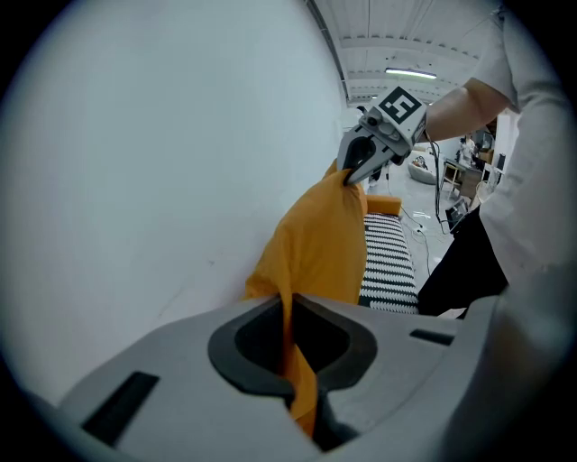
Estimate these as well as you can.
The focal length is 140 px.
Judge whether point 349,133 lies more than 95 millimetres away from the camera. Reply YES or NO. YES.
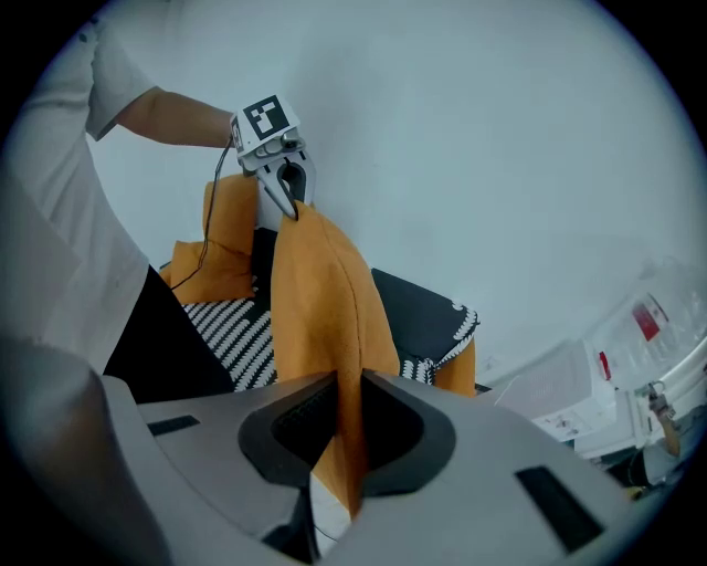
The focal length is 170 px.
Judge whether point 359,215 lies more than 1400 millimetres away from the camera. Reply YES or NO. NO.
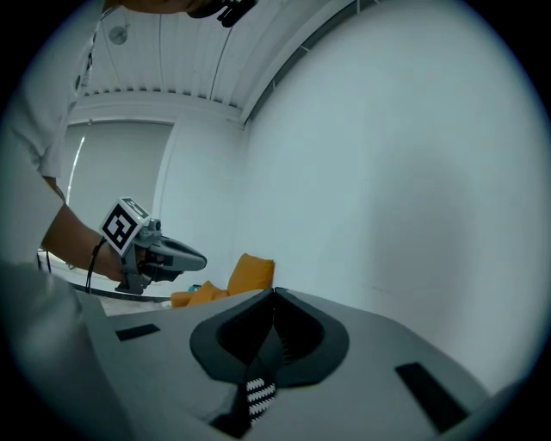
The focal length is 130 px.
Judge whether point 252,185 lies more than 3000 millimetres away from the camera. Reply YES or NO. NO.
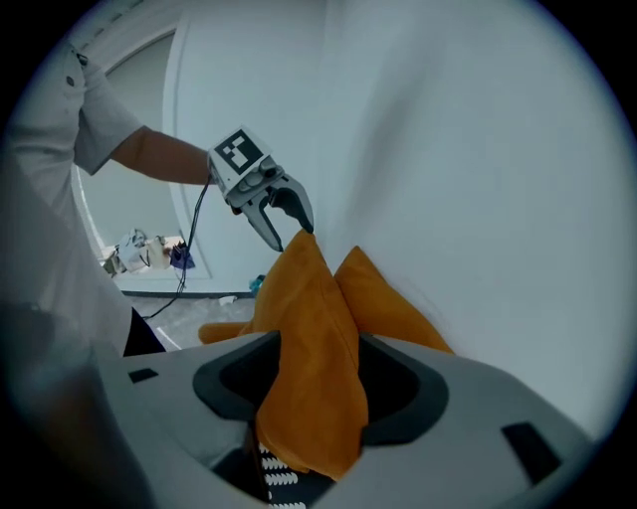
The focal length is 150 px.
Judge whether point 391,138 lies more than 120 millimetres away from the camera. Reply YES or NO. YES.
